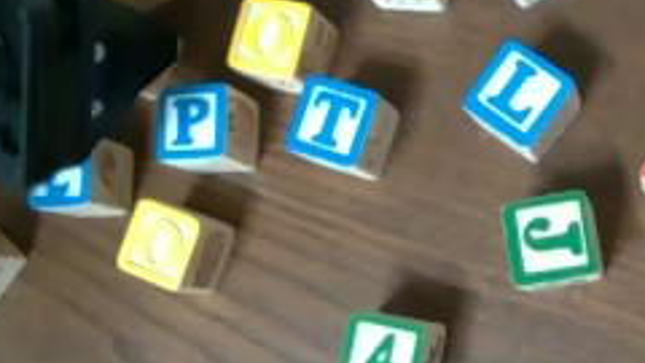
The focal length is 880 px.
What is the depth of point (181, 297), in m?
0.37
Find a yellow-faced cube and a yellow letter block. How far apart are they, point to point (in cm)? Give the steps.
Yellow-faced cube: pixel (283, 36), depth ≈ 33.8 cm
Yellow letter block: pixel (176, 248), depth ≈ 34.0 cm
Offset across the image ≈ 9.2 cm
Depth offset = 34.0 - 33.8 = 0.2 cm
Total distance = √(offset across the image² + depth offset²) = √(9.2² + 0.2²) = 9.2 cm
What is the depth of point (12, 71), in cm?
27.2
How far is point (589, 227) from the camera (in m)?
0.30
